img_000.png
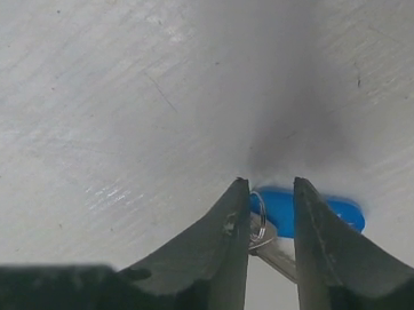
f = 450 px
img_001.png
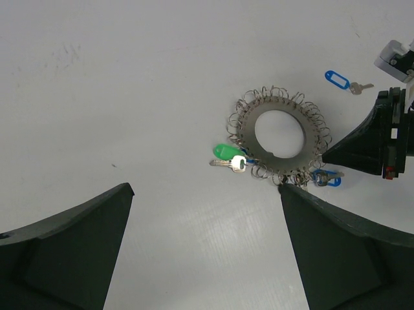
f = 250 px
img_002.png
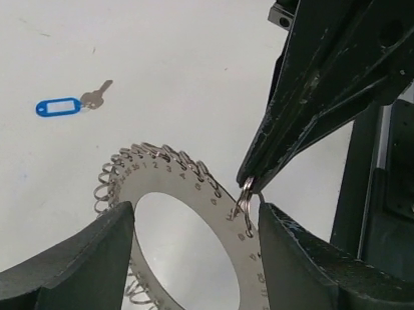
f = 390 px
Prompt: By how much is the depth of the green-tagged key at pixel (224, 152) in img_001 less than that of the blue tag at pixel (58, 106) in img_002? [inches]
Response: 2.7 in

